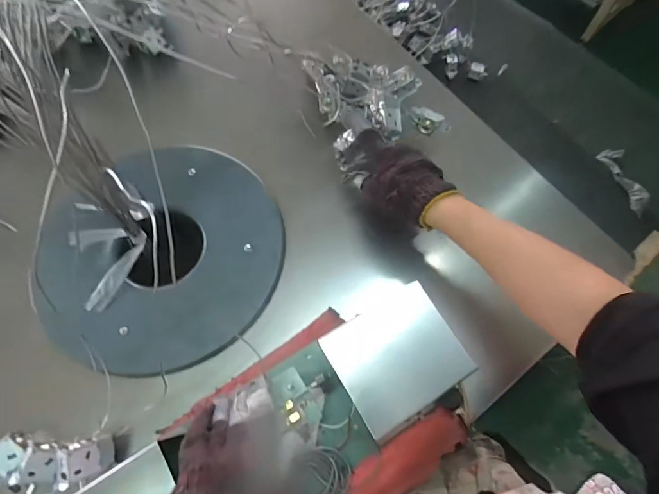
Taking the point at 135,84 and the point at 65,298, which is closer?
the point at 65,298

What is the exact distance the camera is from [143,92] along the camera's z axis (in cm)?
71.4

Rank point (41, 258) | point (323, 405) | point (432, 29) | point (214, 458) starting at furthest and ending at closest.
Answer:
1. point (432, 29)
2. point (41, 258)
3. point (323, 405)
4. point (214, 458)

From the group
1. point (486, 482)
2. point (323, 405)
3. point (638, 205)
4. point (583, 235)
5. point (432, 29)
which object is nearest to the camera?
point (486, 482)

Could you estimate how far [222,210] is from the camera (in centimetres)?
54.8

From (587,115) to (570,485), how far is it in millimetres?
1105

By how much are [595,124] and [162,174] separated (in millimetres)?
1028

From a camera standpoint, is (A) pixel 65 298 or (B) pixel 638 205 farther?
(B) pixel 638 205

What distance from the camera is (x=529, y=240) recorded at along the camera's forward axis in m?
0.369

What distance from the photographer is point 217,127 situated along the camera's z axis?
2.593 ft

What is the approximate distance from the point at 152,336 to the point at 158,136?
0.437 m

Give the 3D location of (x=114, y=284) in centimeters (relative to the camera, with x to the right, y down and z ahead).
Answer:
(-26.0, 4.6, 49.0)

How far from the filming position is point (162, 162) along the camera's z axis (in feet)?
1.881

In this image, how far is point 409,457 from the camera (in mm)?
413

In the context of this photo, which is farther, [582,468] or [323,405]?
[582,468]

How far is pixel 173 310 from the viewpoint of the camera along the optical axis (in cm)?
50.8

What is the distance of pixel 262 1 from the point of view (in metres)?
0.696

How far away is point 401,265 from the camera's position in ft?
1.833

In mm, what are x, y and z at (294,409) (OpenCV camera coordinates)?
(-35, 168, 404)

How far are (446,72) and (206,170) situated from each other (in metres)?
0.695

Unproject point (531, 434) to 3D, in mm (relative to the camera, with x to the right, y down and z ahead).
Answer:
(664, 616, 1238)

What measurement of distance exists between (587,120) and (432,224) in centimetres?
85.4

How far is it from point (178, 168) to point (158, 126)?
24.4cm
